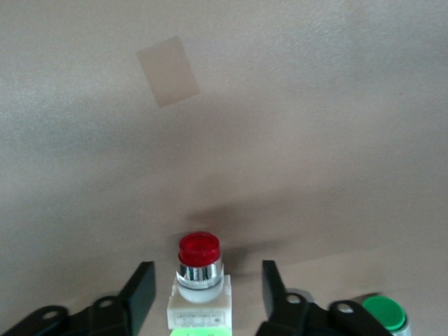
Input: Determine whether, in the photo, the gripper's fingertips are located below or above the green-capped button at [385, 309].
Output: above
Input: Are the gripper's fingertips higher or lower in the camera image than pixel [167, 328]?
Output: higher
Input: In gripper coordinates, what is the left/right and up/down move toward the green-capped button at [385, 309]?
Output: 11.2 cm right and 2.7 cm down
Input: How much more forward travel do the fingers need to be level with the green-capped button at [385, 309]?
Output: 0.5 cm
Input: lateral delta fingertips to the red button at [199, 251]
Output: 0.4 cm left
